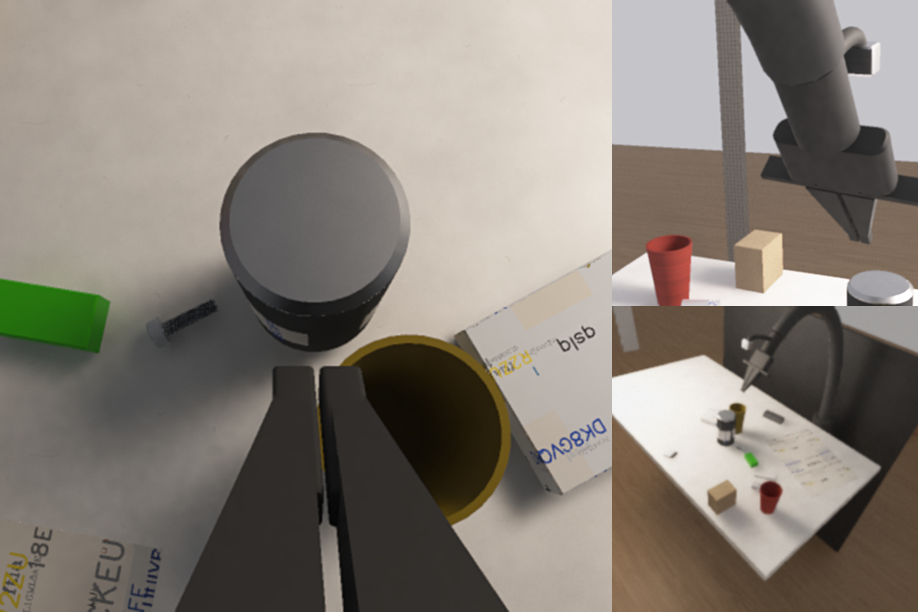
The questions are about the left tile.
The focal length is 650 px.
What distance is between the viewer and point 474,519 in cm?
31.9

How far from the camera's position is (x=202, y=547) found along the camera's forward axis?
0.318 meters

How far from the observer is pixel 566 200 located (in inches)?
13.66

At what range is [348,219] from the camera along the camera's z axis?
0.220m

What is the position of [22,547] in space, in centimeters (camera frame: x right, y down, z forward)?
(-14.2, 12.1, 31.9)

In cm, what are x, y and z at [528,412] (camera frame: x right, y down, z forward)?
(10.3, 4.9, 30.6)

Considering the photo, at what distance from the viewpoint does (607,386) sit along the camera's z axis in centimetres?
30.8

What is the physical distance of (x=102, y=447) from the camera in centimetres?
32.7

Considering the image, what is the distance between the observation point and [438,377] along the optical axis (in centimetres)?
26.1

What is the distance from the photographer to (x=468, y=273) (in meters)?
0.341

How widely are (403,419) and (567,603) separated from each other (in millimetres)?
114

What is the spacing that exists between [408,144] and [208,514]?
0.722 ft

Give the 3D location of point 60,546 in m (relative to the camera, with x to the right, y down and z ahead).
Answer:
(-0.123, 0.120, 0.319)

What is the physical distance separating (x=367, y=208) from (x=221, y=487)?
173 mm

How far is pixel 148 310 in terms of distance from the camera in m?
0.339
